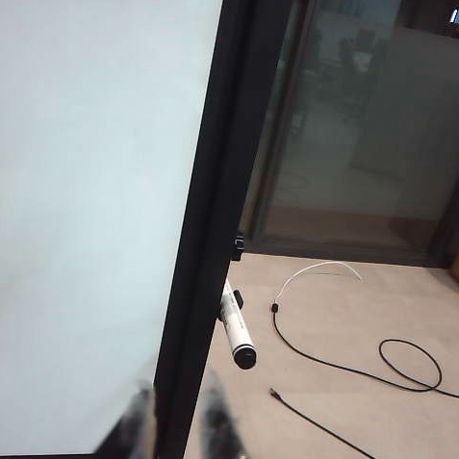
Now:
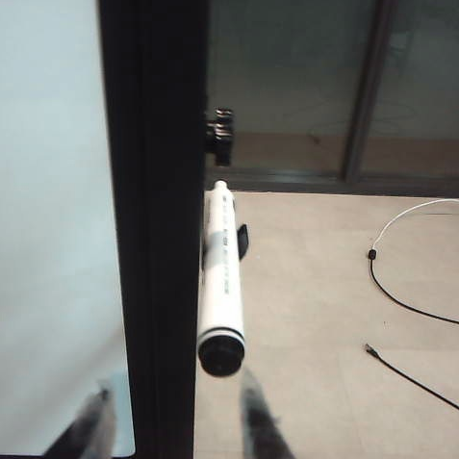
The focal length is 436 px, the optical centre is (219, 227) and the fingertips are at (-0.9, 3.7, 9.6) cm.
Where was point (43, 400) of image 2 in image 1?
[96, 406]
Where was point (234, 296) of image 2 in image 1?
[246, 329]
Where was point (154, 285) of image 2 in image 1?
[190, 326]
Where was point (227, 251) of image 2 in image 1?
[235, 306]
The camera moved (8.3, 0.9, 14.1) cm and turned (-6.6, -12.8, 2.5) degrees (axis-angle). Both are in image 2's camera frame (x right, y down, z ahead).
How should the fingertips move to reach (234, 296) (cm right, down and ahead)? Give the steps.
Match in image 1: (246, 329)
Lens distortion: small
With the camera's turn undone = (246, 329) rotated by (6.6, 12.8, -2.5) degrees = (349, 277)
Parallax in x = 349 - 234 = 115 px
Pixels from centre = 349 - 219 = 130 px
Depth = (focal length · move right - pixels from centre · move ahead) / parallax = (436 · 8.3 - 130 · 14.1) / 115 = (3618.8 - 1833) / 115 = 1785.8 / 115 = 15.5 cm
Right of the camera = (x - centre x) · depth / focal length = (234 - 219) · 15.5 / 436 = 0.5 cm
Down from the camera = (y - centre y) · depth / focal length = (296 - 227) · 15.5 / 436 = 2.5 cm
From the fingertips = (right, down, depth) - fingertips = (0.5, 2.5, 15.5) - (-0.9, 3.7, 9.6) = (1.4, -1.2, 5.9) cm
Between the fingers? no
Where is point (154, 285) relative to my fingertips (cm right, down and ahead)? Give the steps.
Match in image 1: (190, 326)
Lens distortion: small
With the camera's turn undone = (190, 326) rotated by (6.6, 12.8, -2.5) degrees = (291, 274)
Parallax in x = 291 - 154 = 137 px
Pixels from centre = 291 - 219 = 72 px
Depth = (focal length · move right - pixels from centre · move ahead) / parallax = (436 · 8.3 - 72 · 14.1) / 137 = (3618.8 - 1015.2) / 137 = 2603.6 / 137 = 19.0 cm
Right of the camera = (x - centre x) · depth / focal length = (154 - 219) · 19.0 / 436 = -2.8 cm
Down from the camera = (y - centre y) · depth / focal length = (285 - 227) · 19.0 / 436 = 2.5 cm
From the fingertips = (right, down, depth) - fingertips = (-2.8, 2.5, 19.0) - (-0.9, 3.7, 9.6) = (-1.9, -1.2, 9.4) cm
Between the fingers? no
